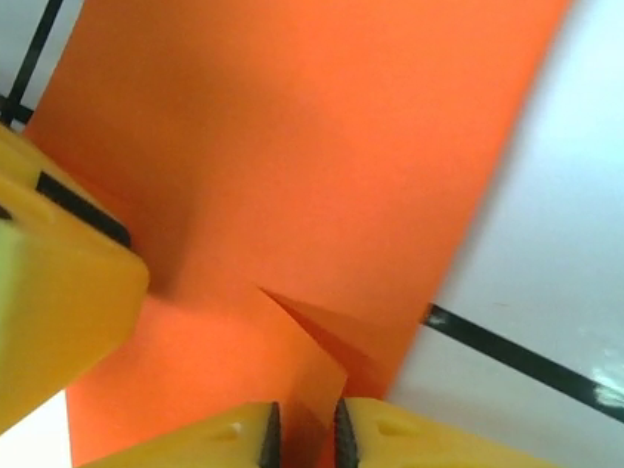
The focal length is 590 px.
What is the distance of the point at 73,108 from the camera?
124mm

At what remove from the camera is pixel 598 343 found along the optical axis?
0.094 metres

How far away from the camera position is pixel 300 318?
107mm

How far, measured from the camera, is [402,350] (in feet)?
0.334

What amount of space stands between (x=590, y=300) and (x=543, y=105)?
3.3 cm

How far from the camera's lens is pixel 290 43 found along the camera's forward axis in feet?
0.360

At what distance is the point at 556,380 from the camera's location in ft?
0.312

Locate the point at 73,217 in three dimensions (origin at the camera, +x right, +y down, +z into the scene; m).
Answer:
(-0.038, -0.003, 0.092)

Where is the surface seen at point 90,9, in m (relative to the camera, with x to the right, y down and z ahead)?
(-0.049, -0.049, 0.125)

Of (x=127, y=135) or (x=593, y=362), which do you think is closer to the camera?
(x=593, y=362)

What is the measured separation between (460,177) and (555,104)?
0.020 metres

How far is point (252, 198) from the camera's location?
112mm

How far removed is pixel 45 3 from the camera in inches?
5.11

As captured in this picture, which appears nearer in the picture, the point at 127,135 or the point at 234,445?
the point at 234,445

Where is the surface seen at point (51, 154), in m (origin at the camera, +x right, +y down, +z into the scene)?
(-0.057, -0.017, 0.125)

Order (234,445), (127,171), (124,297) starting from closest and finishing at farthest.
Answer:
1. (234,445)
2. (124,297)
3. (127,171)

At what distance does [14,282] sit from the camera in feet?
0.230

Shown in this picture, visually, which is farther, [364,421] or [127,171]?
[127,171]

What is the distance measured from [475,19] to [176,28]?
0.192 ft

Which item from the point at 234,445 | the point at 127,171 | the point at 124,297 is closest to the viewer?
the point at 234,445

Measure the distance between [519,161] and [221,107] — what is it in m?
0.056

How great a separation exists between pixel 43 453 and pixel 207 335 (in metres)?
0.046

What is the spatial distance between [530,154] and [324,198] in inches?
1.43
